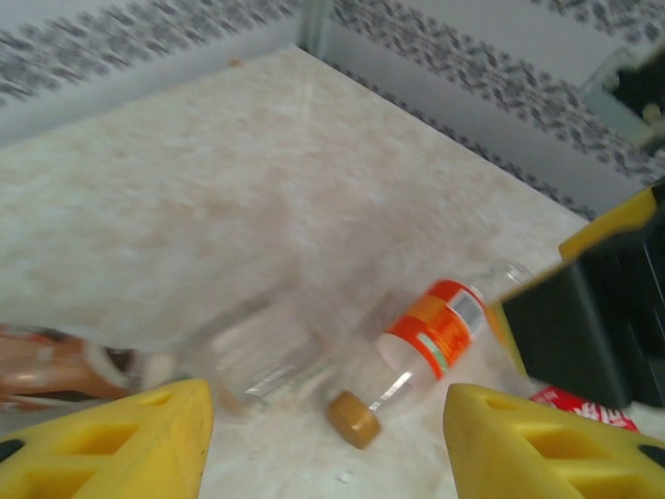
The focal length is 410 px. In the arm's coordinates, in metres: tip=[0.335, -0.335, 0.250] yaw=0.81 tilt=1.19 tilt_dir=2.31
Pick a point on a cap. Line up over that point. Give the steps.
Cap: at (354, 421)
Spot straight below the gripper: below the picture
Offset right in the picture: about 0.050 m
Offset up in the picture: about 0.062 m
Picture right, in the arm's axes = (cos(yaw), sin(yaw)) = (cos(0.81), sin(0.81)) = (0.689, 0.724)
Picture up, in the arm's axes = (-sin(yaw), cos(yaw)) = (-0.724, 0.689)
Move = offset right * picture right + offset up * picture up = 0.050 * (0.689, 0.724) + 0.062 * (-0.724, 0.689) = (-0.010, 0.079) m
Goal = tip + move = (0.335, -0.335) + (-0.010, 0.079) = (0.325, -0.256) m
Length of the move = sqrt((-0.010)^2 + 0.079^2) = 0.080 m
Lined up to begin with (within 0.02 m)? 0.080 >= 0.02, so no
